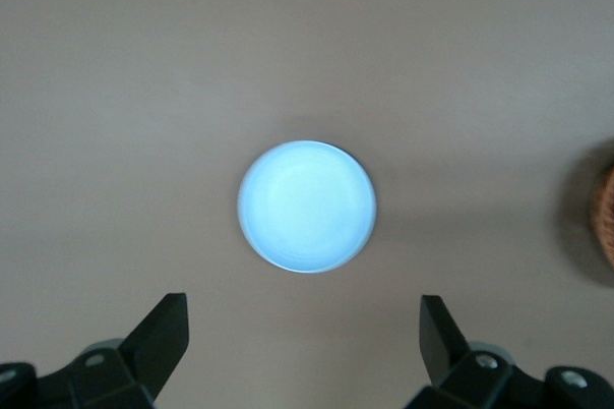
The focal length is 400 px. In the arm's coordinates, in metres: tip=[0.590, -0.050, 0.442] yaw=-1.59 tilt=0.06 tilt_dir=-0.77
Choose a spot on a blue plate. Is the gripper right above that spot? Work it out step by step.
Blue plate: at (306, 208)
Spot straight below the gripper: (311, 197)
Error right in the image ≈ -0.008 m
Error up in the image ≈ -0.017 m
Image right, in the arm's axes = (cos(yaw), sin(yaw)) = (cos(-1.59), sin(-1.59)) = (-0.019, -1.000)
Image up, in the arm's axes = (-sin(yaw), cos(yaw)) = (1.000, -0.019)
Move = error right × image right + error up × image up = -0.008 × (-0.019, -1.000) + (-0.017) × (1.000, -0.019) = (-0.017, 0.008) m
Goal = tip + move = (0.590, -0.050) + (-0.017, 0.008) = (0.573, -0.042) m
Length of the move = √((-0.017)² + 0.008²) = 0.019 m
Lined up (within 0.02 m)? 0.019 < 0.02, so yes
